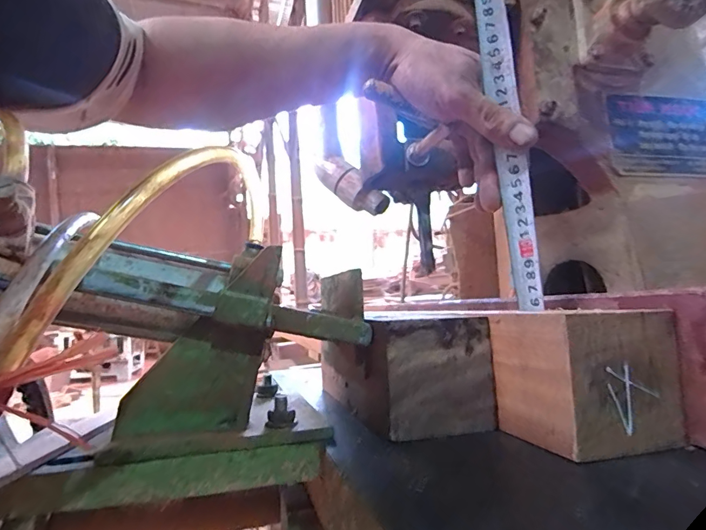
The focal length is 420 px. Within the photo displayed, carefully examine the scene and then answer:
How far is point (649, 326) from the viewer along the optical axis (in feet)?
0.789

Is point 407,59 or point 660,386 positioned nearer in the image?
point 660,386

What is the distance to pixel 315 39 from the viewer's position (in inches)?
13.39

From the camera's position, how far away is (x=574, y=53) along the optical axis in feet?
1.494

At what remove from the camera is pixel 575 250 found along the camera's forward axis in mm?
515

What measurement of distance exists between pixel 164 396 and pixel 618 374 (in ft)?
0.877

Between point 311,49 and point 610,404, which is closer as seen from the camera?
point 610,404

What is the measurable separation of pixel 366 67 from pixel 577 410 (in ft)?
0.930

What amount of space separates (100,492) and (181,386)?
0.069 meters

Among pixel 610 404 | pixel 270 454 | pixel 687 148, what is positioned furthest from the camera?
pixel 687 148

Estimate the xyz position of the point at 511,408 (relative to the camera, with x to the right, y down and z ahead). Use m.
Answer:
(0.098, 0.089, 0.266)

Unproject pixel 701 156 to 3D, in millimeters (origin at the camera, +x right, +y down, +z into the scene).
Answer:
(398, -125, 500)

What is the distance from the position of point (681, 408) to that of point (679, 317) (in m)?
0.050

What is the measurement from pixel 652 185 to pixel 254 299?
462 millimetres

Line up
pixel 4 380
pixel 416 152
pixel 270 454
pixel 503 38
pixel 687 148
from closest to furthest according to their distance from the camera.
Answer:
pixel 4 380 < pixel 270 454 < pixel 503 38 < pixel 416 152 < pixel 687 148

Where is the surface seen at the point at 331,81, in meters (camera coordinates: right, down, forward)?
(-0.018, -0.152, 0.347)

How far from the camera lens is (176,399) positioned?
0.265 metres

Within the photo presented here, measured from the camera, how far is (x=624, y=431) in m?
0.230

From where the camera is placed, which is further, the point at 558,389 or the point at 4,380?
the point at 558,389

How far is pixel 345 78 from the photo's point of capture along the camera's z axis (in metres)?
0.345

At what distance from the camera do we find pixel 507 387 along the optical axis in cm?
27.0

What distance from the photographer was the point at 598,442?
0.734 ft

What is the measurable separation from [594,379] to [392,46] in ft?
0.888
